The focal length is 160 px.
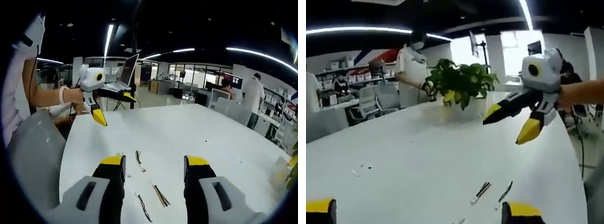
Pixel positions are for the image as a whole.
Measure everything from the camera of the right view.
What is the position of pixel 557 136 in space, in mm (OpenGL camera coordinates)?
(444, -85, -558)

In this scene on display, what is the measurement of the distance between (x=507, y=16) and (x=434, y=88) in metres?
5.056

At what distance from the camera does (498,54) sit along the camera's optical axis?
5.449 m

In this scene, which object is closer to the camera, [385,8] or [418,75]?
[418,75]

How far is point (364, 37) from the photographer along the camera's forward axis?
456.1cm

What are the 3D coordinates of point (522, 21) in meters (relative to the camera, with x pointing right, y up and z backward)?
(2.556, 3.194, -4.552)

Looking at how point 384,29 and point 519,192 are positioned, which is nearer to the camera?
point 519,192

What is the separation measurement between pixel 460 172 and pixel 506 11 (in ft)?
16.884

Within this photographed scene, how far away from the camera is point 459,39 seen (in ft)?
19.185

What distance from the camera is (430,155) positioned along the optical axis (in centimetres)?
48.7

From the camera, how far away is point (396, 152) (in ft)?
1.696

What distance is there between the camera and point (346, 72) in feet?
15.775

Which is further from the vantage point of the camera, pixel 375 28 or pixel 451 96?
pixel 375 28

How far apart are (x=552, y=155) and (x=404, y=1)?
4.048 metres

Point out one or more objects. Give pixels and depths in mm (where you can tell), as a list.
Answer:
- bare forearm (598, 88)
- potted plant (460, 82): 771 mm
- wide white tabletop (408, 161): 457 mm

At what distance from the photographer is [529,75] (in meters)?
0.287

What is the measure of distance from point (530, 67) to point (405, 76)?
1.352 m

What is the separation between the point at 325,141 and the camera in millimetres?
644
